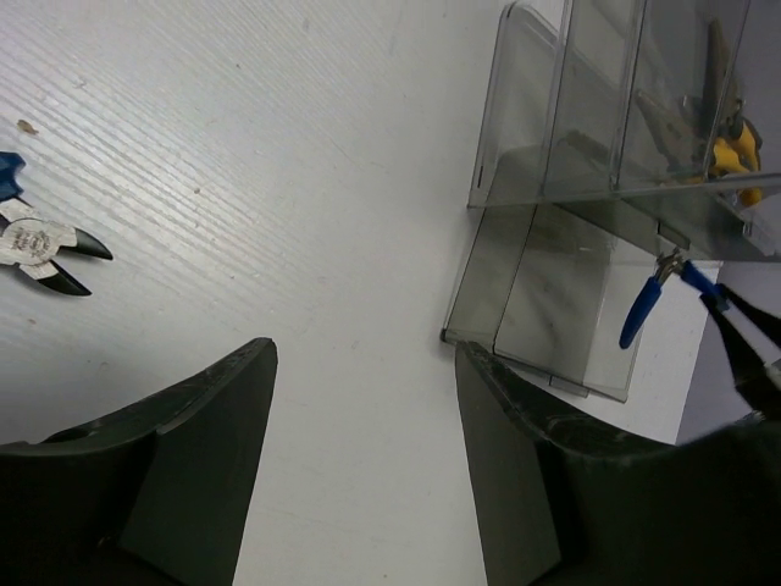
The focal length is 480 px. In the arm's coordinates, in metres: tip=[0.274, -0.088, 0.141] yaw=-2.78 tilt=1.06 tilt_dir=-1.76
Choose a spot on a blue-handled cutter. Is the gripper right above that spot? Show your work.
Blue-handled cutter: at (31, 238)
Spot straight below the gripper: (198, 320)
Offset right in the image ≈ -0.071 m
Offset up in the image ≈ 0.038 m
Image right, in the arm's axes = (cos(yaw), sin(yaw)) = (cos(-2.78), sin(-2.78)) = (-0.935, -0.354)
Image up, in the arm's axes = (-sin(yaw), cos(yaw)) = (0.354, -0.935)
Move = offset right × image right + offset up × image up = -0.071 × (-0.935, -0.354) + 0.038 × (0.354, -0.935) = (0.080, -0.010) m
Goal = tip + move = (0.274, -0.088) + (0.080, -0.010) = (0.354, -0.098) m
Distance to move = √(0.080² + (-0.010)²) = 0.081 m
Lined up (within 0.02 m)? 0.081 ≥ 0.02, so no
